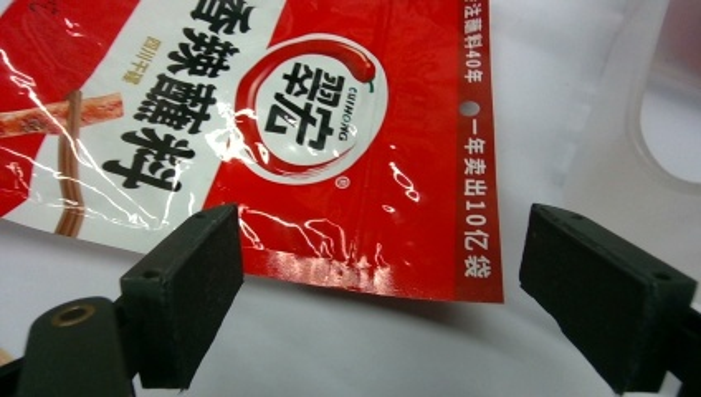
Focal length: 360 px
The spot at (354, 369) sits 11 cm from the camera.
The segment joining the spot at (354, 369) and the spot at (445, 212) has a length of 6 cm.
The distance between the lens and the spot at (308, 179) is 14 cm.
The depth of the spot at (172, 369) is 6 cm.
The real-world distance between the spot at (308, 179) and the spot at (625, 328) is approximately 10 cm.
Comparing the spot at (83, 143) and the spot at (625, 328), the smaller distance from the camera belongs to the spot at (625, 328).
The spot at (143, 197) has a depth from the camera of 13 cm.
